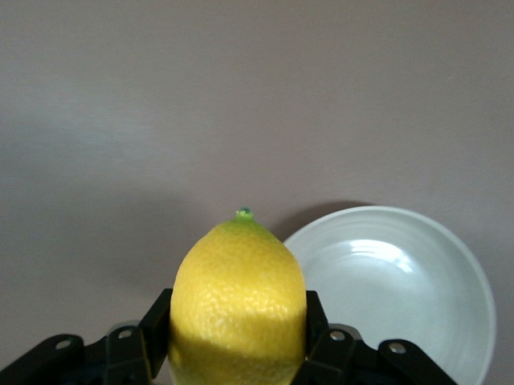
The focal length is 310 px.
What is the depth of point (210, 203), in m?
0.26
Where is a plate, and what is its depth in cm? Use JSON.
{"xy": [391, 274], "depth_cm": 25.6}
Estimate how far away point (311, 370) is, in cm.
8.8
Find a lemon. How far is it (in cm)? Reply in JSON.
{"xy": [238, 312], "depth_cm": 11.6}
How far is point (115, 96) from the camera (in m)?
0.25
